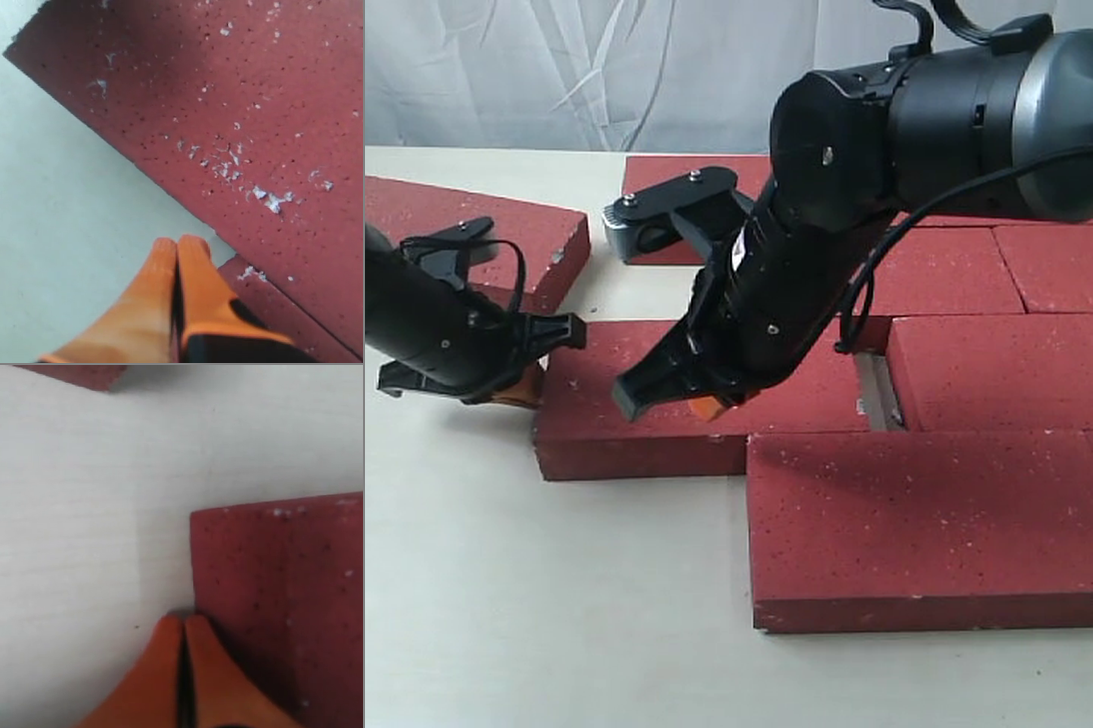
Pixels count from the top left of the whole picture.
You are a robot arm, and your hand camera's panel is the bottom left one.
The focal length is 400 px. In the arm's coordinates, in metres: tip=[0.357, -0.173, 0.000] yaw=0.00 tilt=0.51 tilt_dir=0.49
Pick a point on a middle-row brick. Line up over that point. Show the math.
Middle-row brick: pixel (309, 609)
Where the gripper would land: (184, 648)
Offset right in the picture: about 0.008 m
Offset up in the picture: about 0.022 m
Picture right, in the arm's axes = (cos(yaw), sin(yaw)) = (cos(0.00), sin(0.00)) = (1.000, 0.000)
Picture up, in the arm's axes = (-sin(yaw), cos(yaw)) = (0.000, 1.000)
Move = offset right * picture right + offset up * picture up = 0.008 * (1.000, 0.000) + 0.022 * (0.000, 1.000) = (0.008, 0.022) m
Target = tip + move = (0.357, -0.173) + (0.008, 0.022) = (0.365, -0.151) m
Length of the move = sqrt(0.008^2 + 0.022^2) = 0.023 m
Lined up before the move (within 0.02 m)? 0.023 >= 0.02, so no
